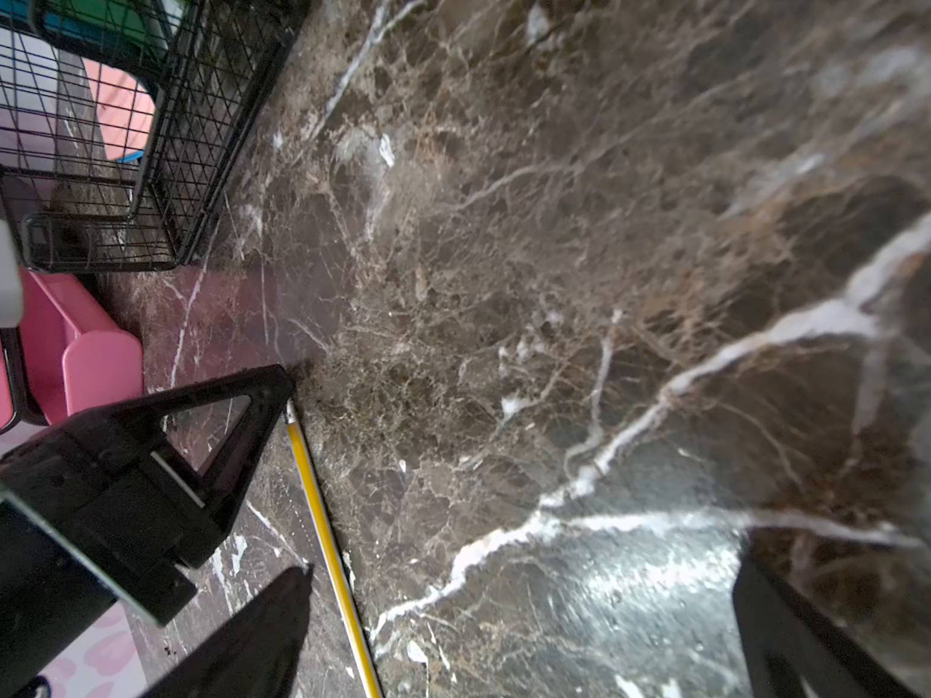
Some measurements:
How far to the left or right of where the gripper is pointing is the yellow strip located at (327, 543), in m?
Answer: 0.099 m to the left
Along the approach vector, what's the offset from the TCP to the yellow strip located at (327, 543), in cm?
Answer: 9.2 cm
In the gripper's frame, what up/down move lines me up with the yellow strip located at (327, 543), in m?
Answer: 0.092 m down
